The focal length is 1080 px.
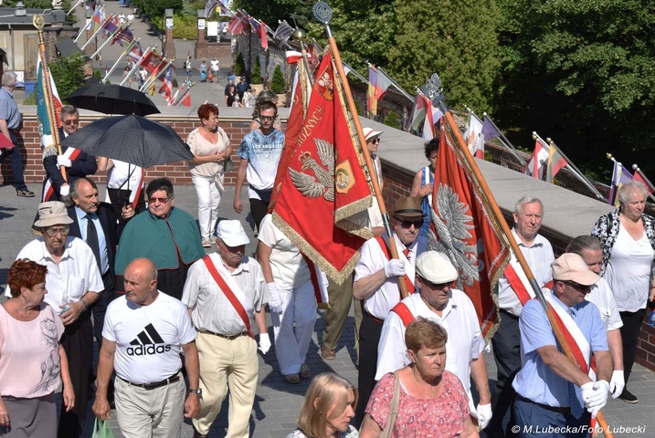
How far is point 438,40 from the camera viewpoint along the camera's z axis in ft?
110

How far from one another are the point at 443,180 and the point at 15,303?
295 centimetres

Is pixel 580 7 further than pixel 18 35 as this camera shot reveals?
No

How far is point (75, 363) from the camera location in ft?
25.6

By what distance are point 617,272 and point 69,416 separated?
4.32 m

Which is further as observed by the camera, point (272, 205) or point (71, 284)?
point (272, 205)

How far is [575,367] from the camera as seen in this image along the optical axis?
6.02 m

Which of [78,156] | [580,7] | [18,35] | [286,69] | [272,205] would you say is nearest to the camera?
[272,205]

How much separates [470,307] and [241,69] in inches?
2320

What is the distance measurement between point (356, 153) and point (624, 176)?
5159mm

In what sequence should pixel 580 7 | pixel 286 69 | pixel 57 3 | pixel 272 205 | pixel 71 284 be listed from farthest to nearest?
pixel 57 3 > pixel 286 69 > pixel 580 7 > pixel 272 205 > pixel 71 284

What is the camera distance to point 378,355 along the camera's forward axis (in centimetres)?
626

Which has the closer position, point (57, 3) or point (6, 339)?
point (6, 339)

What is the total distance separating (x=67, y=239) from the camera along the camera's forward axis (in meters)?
7.75

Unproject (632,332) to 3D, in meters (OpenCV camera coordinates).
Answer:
(2.47, 0.92, 8.75)

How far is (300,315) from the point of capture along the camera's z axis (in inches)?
370

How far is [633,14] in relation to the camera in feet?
105

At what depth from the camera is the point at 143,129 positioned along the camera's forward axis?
9600 mm

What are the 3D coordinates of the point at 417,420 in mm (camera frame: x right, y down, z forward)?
(444, 989, 5312)

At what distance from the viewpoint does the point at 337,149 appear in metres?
8.05

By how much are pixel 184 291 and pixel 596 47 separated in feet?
87.5

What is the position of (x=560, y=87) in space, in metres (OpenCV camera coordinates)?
(7.24, -4.10, 33.64)

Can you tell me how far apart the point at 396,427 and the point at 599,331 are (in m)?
1.69
